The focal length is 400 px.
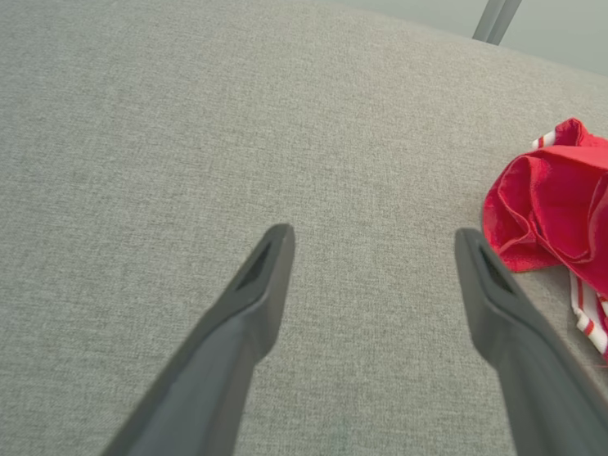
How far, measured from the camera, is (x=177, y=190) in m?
0.220

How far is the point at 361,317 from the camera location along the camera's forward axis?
0.193 m

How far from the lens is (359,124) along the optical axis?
0.888ft

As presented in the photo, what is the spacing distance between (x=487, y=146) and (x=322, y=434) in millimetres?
222

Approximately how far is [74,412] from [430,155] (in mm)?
233

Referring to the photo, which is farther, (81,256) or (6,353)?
(81,256)

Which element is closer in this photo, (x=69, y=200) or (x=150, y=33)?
(x=69, y=200)

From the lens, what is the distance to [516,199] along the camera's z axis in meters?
0.214

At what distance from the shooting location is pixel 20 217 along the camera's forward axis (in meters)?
0.202

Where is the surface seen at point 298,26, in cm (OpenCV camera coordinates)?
(-0.5, -17.9, 35.1)

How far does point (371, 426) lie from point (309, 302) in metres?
0.061

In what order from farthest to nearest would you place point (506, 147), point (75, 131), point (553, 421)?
point (506, 147) → point (75, 131) → point (553, 421)

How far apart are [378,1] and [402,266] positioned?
0.623m

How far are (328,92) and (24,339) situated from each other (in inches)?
8.90

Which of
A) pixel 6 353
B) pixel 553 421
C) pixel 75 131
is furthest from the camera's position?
pixel 75 131

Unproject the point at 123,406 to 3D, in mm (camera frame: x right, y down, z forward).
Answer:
(-71, 70, 166)

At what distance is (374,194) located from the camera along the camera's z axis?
0.772 feet

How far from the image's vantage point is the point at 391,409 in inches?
6.86

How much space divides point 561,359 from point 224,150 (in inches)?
8.33

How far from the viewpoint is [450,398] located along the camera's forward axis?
0.179 metres

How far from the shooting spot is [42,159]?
22.3 centimetres

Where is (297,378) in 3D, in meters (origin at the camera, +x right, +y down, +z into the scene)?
(-0.003, 0.066, 0.177)
